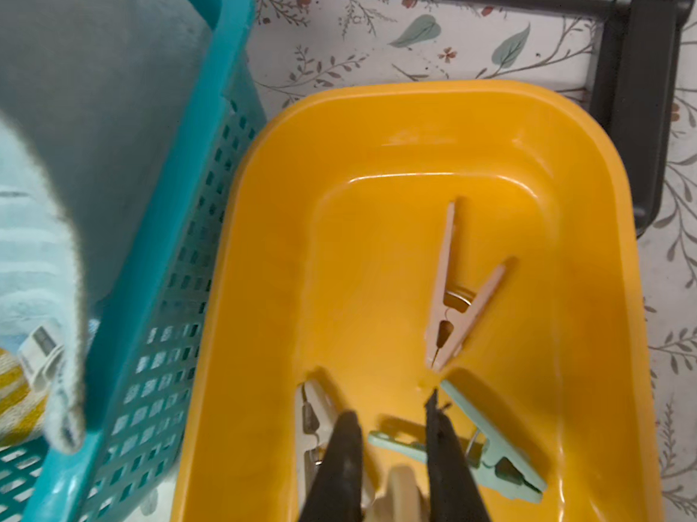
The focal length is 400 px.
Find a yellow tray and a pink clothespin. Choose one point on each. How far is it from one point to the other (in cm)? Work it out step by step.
Yellow tray: pixel (629, 230), depth ≈ 14.3 cm
Pink clothespin: pixel (454, 295), depth ≈ 20.7 cm
Offset in the image plane ≈ 6.3 cm
Depth offset = 20.7 - 14.3 = 6.4 cm
Distance = √(offset in the image plane² + depth offset²) = √(6.3² + 6.4²) = 9.0 cm
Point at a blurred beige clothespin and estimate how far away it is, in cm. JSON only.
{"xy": [395, 517], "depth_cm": 7.1}
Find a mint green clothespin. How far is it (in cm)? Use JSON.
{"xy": [495, 446], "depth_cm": 17.8}
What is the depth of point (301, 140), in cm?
19.8
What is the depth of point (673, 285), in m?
0.198
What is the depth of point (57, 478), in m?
0.119
